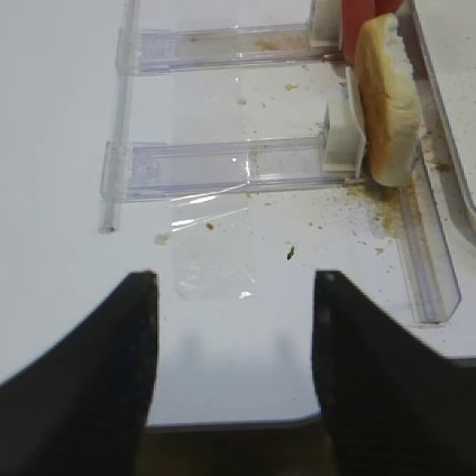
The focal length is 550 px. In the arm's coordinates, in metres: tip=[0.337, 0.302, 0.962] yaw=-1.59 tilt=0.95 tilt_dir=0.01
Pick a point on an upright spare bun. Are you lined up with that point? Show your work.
Upright spare bun: at (388, 95)
Going straight down, the gripper lands at: (248, 430)
Offset right in the image ≈ 0.070 m
Offset up in the image ≈ 0.127 m
Image right, in the arm's axes = (cos(yaw), sin(yaw)) = (cos(-1.59), sin(-1.59)) = (-0.019, -1.000)
Image up, in the arm's axes = (-sin(yaw), cos(yaw)) = (1.000, -0.019)
Move = offset right × image right + offset up × image up = 0.070 × (-0.019, -1.000) + 0.127 × (1.000, -0.019) = (0.126, -0.072) m
New position = tip + move = (0.337, 0.302) + (0.126, -0.072) = (0.463, 0.230) m
Distance to move = √(0.126² + (-0.072)²) = 0.145 m
Lined up (within 0.02 m)? 0.145 ≥ 0.02, so no
